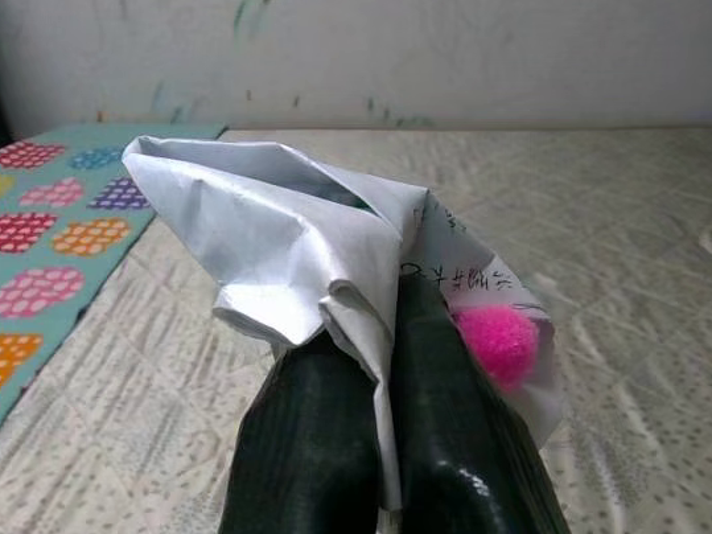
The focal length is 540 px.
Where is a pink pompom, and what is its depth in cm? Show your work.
Location: (498, 333)
Edges: (481, 307), (527, 373)
Apparent size = √((527 - 481)² + (373 - 307)²) = 80 px
Actual size ≈ 1.5 cm
Distance = focal length · actual size / apparent size = 540 · 1.5 / 80 = 10.1 cm
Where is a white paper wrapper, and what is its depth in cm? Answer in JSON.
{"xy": [305, 241], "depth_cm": 7.3}
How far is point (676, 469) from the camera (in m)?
0.487
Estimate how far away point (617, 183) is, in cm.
99.2
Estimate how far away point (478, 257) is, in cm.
11.0
